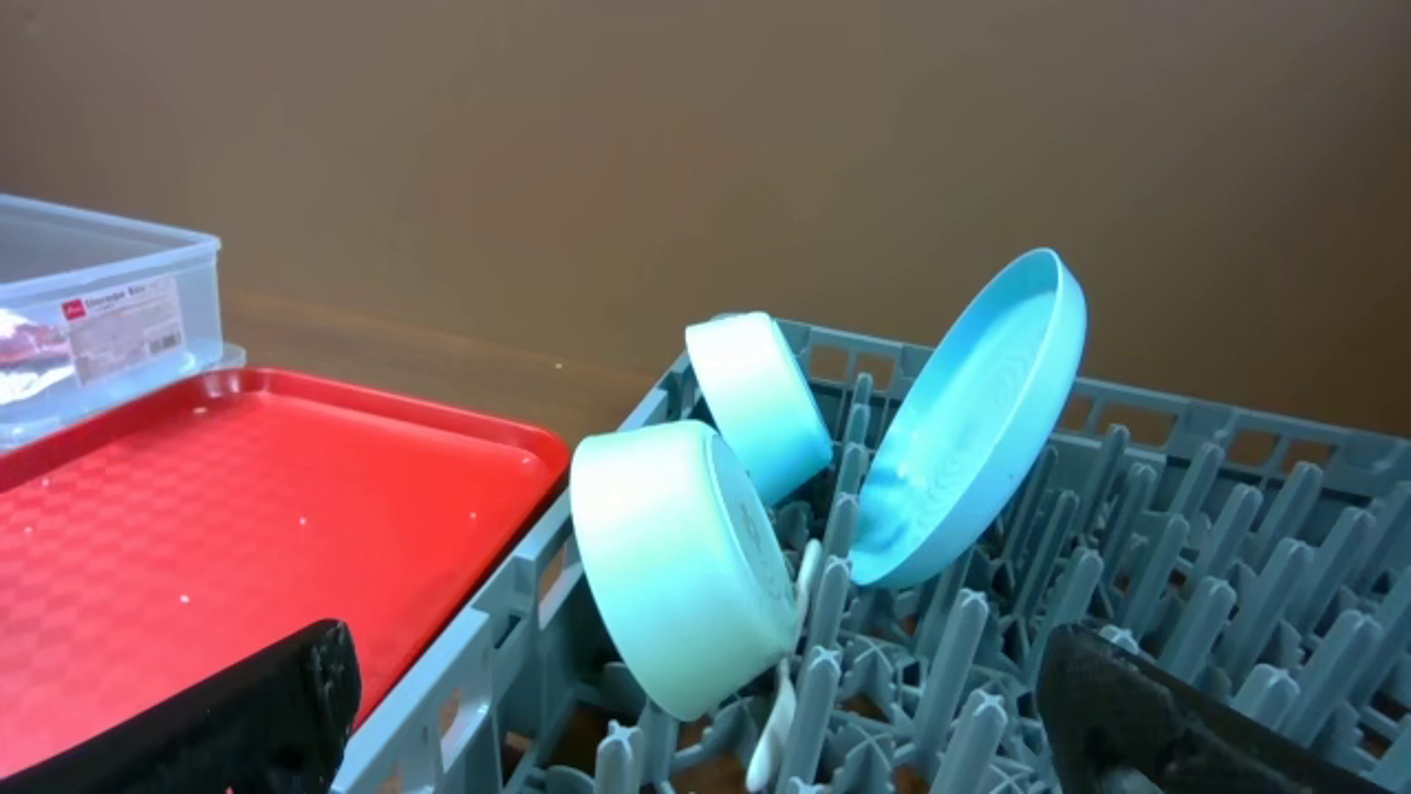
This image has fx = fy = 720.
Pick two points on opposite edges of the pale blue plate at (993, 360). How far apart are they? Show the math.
Actual size: about 15.6 cm
Edges: (877, 584), (1066, 268)
Size in the image = sqrt((1066 - 877)^2 + (584 - 268)^2) = 368 px
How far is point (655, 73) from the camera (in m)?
0.569
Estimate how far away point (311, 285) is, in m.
0.727
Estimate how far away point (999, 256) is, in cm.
55.5
